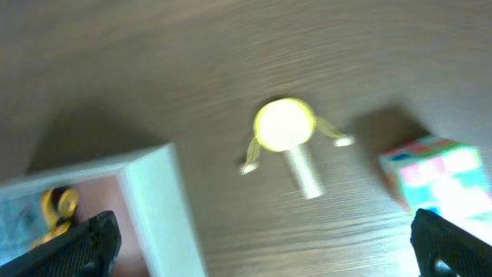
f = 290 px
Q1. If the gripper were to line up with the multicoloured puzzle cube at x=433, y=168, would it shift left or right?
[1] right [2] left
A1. [1]

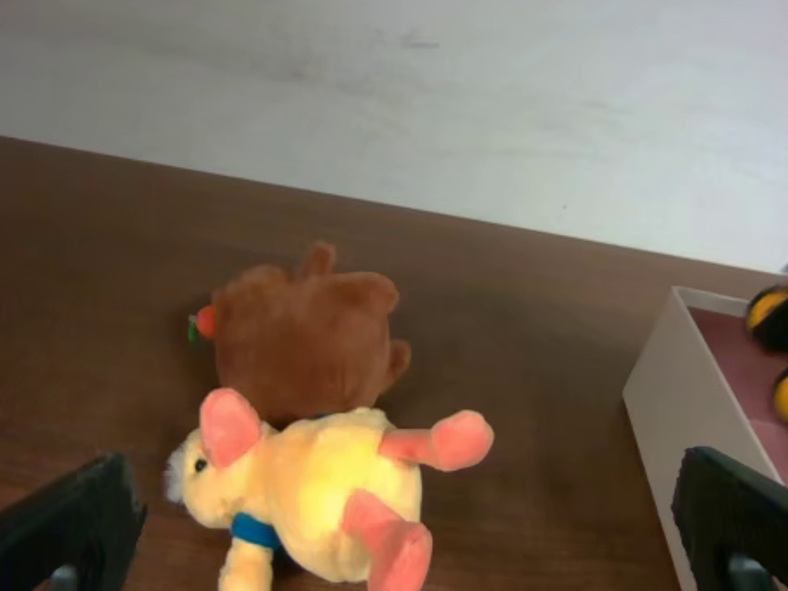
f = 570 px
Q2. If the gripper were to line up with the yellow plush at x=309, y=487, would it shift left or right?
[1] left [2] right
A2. [1]

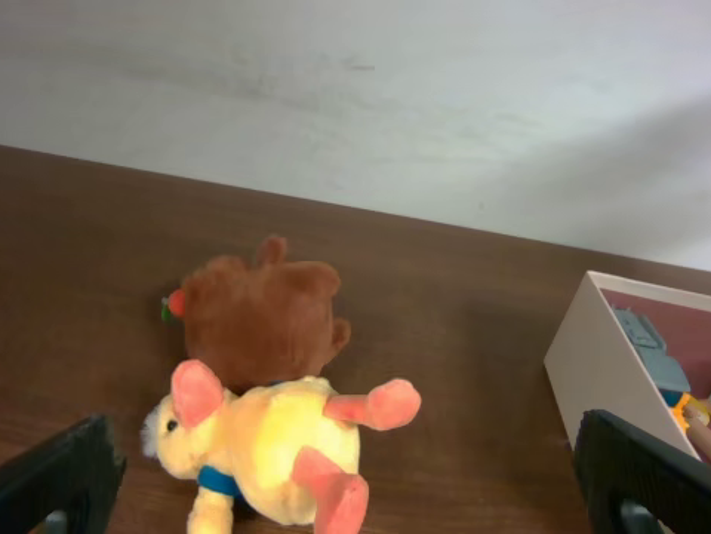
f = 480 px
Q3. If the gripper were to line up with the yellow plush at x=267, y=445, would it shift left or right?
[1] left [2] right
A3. [1]

